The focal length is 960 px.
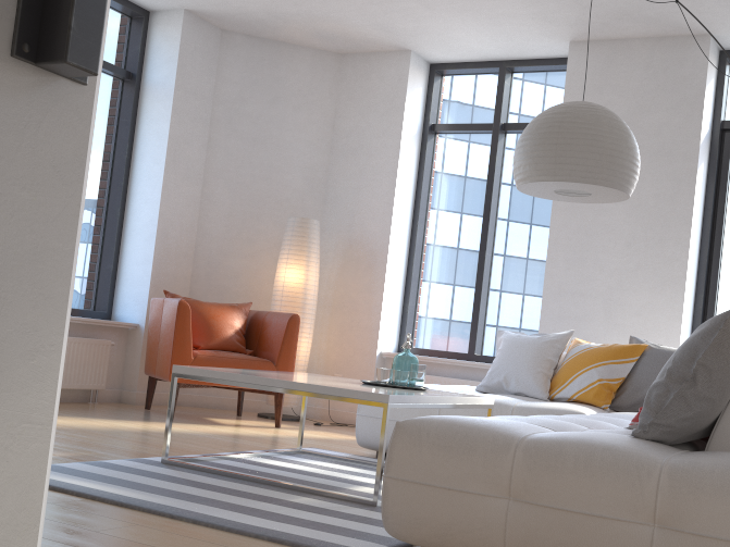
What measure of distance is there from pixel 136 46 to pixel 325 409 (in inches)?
125

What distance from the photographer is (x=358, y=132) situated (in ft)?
25.8

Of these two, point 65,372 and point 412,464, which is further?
point 65,372

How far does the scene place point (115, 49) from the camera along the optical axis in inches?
293

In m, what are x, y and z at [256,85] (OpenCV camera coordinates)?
(-0.87, -1.51, 7.84)

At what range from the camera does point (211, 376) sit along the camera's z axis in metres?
4.15

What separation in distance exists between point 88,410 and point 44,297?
5.41 m

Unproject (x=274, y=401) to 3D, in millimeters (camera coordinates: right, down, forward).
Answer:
(-618, 881, 6608)

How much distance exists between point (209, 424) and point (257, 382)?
2410 mm

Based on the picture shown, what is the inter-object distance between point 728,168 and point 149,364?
4292 mm

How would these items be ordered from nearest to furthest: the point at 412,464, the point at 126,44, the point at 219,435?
the point at 412,464
the point at 219,435
the point at 126,44

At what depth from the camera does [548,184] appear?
14.6 ft

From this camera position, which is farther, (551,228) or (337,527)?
(551,228)

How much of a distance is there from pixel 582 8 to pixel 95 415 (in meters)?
4.10

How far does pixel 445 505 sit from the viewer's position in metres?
2.80

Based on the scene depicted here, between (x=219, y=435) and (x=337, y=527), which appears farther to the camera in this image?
(x=219, y=435)

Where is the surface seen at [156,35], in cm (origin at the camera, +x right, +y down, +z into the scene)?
(-160, -182, 751)

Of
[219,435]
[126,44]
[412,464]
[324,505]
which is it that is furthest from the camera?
[126,44]

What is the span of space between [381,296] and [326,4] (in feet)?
7.27

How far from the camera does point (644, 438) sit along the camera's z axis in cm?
285

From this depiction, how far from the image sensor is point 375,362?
7526mm

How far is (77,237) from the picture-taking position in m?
1.30

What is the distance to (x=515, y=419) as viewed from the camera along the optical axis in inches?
131
